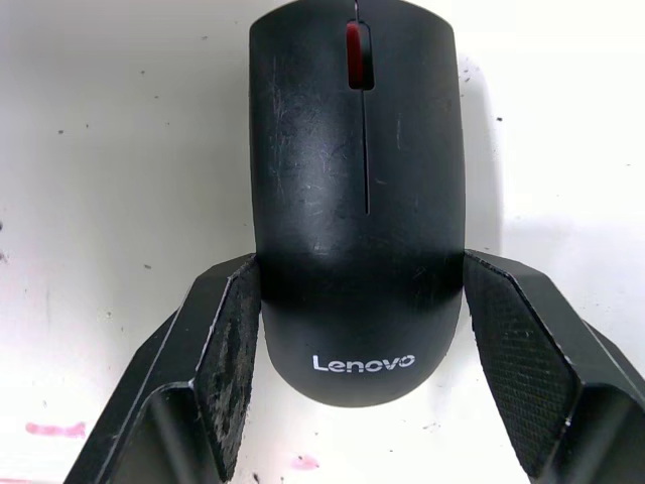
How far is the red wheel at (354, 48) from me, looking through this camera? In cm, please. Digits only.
8.8
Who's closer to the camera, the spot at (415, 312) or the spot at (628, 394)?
spot at (628, 394)
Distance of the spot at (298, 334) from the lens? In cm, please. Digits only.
9.2
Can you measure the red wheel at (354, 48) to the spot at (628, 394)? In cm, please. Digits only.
8.0
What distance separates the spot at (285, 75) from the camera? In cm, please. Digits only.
9.2
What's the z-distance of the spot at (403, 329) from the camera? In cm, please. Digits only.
8.9
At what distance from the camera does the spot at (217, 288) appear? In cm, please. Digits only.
7.2
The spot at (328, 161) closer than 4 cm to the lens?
No
